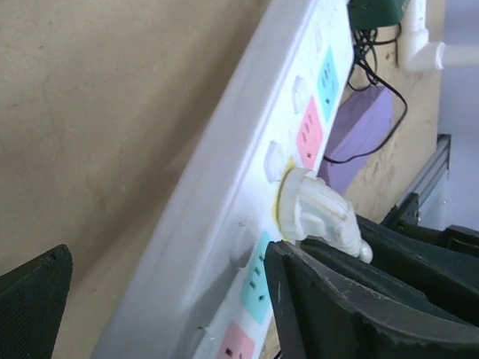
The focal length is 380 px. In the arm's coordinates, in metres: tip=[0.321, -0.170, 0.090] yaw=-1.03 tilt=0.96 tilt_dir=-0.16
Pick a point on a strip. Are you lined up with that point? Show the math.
Strip: pixel (239, 199)
Going straight down, the gripper lands at: (174, 247)
Offset right in the image ≈ 0.017 m
Offset up in the image ≈ 0.019 m
Image right, in the arm's axes = (cos(yaw), sin(yaw)) = (cos(-1.03), sin(-1.03)) = (0.515, -0.857)
Image up, in the arm's axes = (-sin(yaw), cos(yaw)) = (0.857, 0.515)
Move = offset right × image right + offset up × image up = 0.017 × (0.515, -0.857) + 0.019 × (0.857, 0.515) = (0.025, -0.005) m
New position = tip + move = (0.321, -0.170) + (0.025, -0.005) = (0.346, -0.175) m
Length of the move = √(0.025² + (-0.005)²) = 0.025 m
Lined up (within 0.02 m)? 0.025 ≥ 0.02, so no
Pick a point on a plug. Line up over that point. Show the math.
Plug: pixel (314, 213)
Going straight down, the gripper lands at: (174, 247)
Offset right in the image ≈ 0.065 m
Offset up in the image ≈ 0.008 m
Image right, in the arm's axes = (cos(yaw), sin(yaw)) = (cos(-1.03), sin(-1.03)) = (0.515, -0.857)
Image up, in the arm's axes = (-sin(yaw), cos(yaw)) = (0.857, 0.515)
Move = offset right × image right + offset up × image up = 0.065 × (0.515, -0.857) + 0.008 × (0.857, 0.515) = (0.040, -0.052) m
New position = tip + move = (0.321, -0.170) + (0.040, -0.052) = (0.361, -0.222) m
Length of the move = √(0.040² + (-0.052)²) = 0.066 m
Lined up already (within 0.02 m)? 0.066 ≥ 0.02, so no
